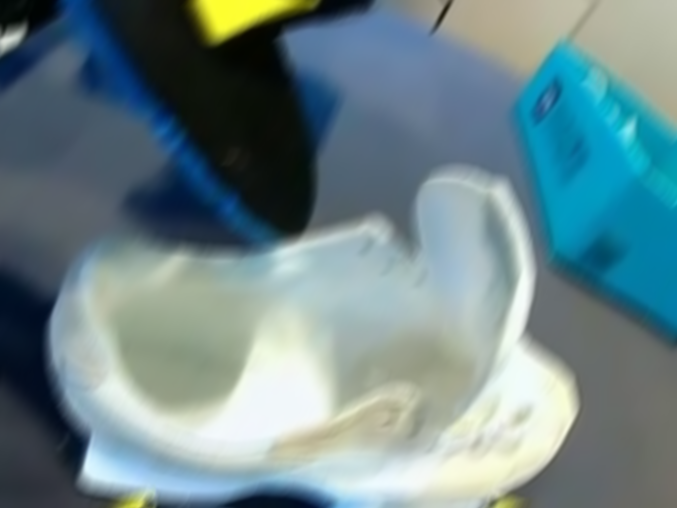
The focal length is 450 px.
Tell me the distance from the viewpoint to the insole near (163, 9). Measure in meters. roughly 0.080 m
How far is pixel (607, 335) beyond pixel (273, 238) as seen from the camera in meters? roughly 0.277 m
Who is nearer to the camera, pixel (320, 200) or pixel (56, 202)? pixel (56, 202)
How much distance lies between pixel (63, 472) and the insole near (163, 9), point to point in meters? roughly 0.207 m
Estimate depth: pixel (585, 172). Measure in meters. roughly 0.419 m
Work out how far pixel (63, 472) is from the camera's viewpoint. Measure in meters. roughly 0.173 m
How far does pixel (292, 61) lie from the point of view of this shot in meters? roughly 0.508 m
